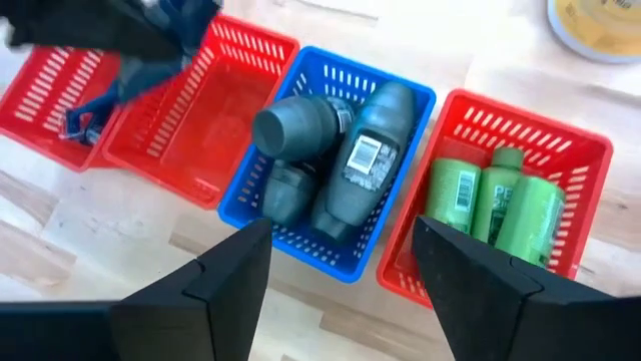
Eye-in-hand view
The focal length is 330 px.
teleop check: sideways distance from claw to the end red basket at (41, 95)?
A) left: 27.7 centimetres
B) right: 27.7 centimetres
A) left: 27.7 centimetres
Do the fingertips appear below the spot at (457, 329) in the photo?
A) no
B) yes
A) no
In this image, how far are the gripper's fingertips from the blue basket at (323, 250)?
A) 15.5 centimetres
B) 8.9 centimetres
A) 15.5 centimetres
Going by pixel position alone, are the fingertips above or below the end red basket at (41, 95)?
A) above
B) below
B) below
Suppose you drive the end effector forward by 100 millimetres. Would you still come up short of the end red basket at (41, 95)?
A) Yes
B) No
A) Yes
